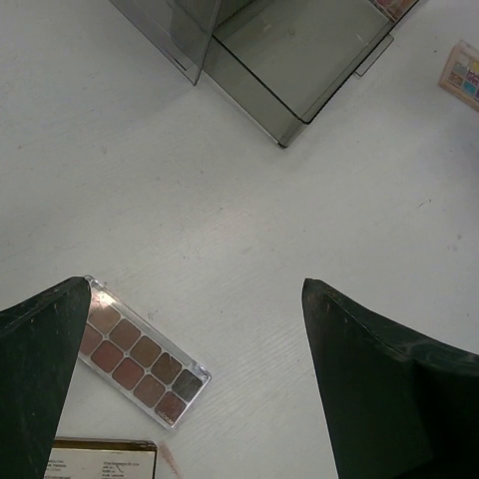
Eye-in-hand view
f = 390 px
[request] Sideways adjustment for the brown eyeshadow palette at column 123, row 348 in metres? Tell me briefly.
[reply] About 0.061 meters to the left, I think.
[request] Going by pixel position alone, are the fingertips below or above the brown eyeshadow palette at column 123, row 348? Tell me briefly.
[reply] In the photo, the fingertips are above the brown eyeshadow palette at column 123, row 348.
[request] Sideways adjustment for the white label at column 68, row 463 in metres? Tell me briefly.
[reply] About 0.092 meters to the left, I think.
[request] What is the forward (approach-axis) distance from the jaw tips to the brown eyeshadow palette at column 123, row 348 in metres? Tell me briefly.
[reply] That'd be 0.047 meters.
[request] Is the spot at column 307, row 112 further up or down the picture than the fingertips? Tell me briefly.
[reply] In the picture, the spot at column 307, row 112 appears further up.
